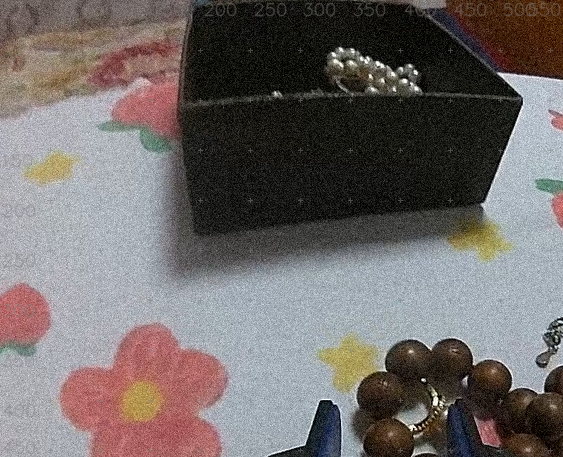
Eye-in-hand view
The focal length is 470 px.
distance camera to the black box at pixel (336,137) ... 16.2 cm.
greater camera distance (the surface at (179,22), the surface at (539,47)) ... The surface at (539,47).
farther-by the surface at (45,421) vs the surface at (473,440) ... 4.0 cm.
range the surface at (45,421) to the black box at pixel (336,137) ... 13.6 cm.
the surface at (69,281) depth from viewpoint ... 16.9 cm.
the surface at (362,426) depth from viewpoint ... 12.5 cm.
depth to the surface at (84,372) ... 14.0 cm.
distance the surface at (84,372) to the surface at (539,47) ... 184.3 cm.
